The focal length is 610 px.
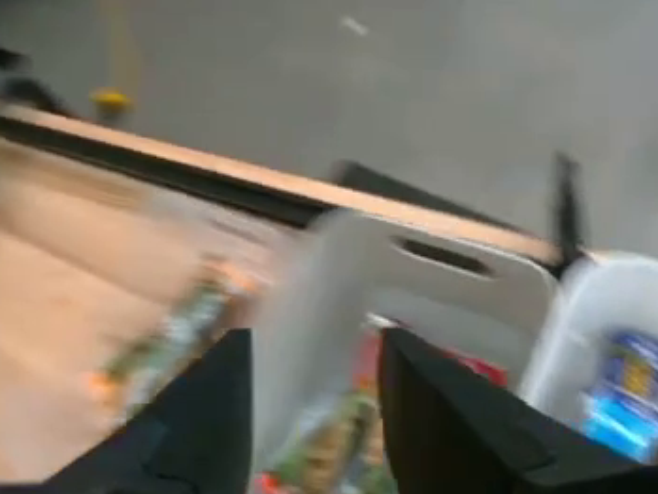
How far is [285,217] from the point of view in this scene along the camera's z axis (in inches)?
18.31

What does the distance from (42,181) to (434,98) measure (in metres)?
1.241

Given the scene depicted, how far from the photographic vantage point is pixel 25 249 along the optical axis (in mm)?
547

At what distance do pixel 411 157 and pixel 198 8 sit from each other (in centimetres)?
114.8

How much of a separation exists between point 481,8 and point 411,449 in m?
1.858

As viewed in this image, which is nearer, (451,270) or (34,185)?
(451,270)

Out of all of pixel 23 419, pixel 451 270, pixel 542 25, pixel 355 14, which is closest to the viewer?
pixel 451 270

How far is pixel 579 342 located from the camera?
0.304 metres

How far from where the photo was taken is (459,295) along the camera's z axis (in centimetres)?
36.0

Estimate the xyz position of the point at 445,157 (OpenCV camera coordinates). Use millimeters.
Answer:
(284, -223, 1544)

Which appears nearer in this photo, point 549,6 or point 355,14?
point 549,6

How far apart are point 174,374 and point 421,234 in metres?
0.185

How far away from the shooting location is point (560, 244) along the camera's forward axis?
0.363 meters

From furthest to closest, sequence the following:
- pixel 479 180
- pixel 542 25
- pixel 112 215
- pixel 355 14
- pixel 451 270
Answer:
pixel 355 14
pixel 542 25
pixel 479 180
pixel 112 215
pixel 451 270

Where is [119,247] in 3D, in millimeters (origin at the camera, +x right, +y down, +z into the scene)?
(-185, 1, 513)

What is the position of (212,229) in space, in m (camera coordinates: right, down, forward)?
(-0.098, -0.015, 0.493)

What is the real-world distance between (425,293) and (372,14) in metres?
1.688

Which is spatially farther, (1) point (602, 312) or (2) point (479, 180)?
(2) point (479, 180)

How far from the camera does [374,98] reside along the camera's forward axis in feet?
5.617

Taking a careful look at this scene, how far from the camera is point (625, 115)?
145.5 centimetres

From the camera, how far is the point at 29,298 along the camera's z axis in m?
0.514

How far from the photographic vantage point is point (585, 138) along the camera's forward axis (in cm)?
145.3

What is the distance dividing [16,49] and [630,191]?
2.408 m
